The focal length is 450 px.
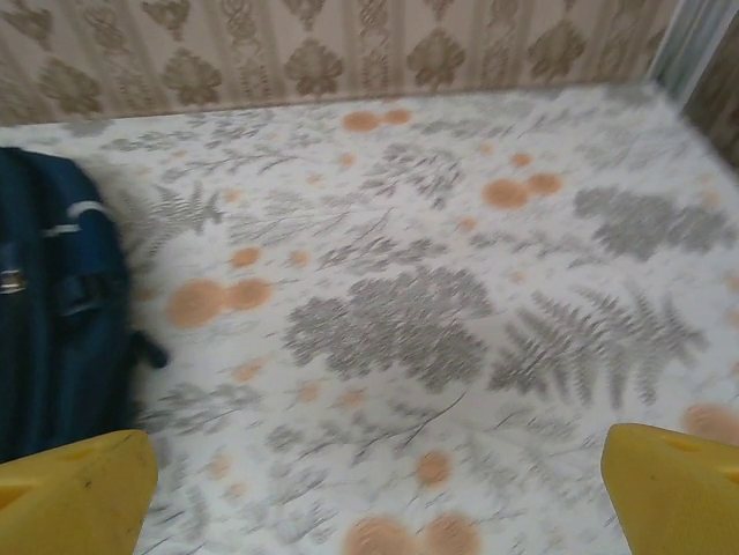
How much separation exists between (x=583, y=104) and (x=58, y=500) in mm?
557

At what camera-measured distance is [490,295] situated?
1.119 ft

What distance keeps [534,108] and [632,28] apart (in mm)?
153

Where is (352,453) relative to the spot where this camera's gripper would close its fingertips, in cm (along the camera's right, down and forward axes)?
(-1.3, 7.1, 18.0)

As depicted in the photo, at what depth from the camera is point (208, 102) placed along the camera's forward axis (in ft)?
1.766

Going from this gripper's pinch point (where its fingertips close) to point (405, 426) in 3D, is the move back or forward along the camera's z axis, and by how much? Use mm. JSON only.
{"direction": "forward", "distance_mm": 189}

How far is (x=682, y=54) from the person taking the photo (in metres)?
0.511

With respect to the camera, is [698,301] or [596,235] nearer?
[698,301]

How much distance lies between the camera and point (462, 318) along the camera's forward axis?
330 millimetres

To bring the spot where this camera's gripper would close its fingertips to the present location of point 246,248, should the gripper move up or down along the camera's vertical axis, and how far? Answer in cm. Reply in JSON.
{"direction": "up", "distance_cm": 6.0}

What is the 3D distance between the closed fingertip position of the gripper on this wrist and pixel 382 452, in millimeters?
193

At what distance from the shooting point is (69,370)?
0.251 metres

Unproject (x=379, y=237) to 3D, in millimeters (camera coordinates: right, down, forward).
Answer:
(5, -33, 382)

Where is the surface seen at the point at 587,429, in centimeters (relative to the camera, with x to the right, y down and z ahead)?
(13.2, 9.4, 27.6)

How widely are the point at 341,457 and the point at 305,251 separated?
171 millimetres

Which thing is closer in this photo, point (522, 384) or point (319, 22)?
point (522, 384)

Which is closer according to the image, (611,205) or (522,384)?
(522,384)

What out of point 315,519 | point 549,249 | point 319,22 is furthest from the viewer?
point 319,22

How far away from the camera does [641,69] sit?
0.545 meters

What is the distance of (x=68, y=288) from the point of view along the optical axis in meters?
0.274

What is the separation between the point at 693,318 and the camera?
32.2 cm

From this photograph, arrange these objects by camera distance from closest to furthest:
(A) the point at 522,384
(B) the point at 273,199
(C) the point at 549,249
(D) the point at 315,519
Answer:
(D) the point at 315,519 < (A) the point at 522,384 < (C) the point at 549,249 < (B) the point at 273,199

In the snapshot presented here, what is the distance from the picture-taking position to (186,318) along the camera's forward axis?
0.339 metres

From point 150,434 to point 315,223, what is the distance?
0.205 metres

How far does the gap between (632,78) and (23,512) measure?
673 millimetres

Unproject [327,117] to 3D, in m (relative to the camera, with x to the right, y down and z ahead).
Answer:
(-0.050, -0.176, 0.495)

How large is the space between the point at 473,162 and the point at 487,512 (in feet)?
1.016
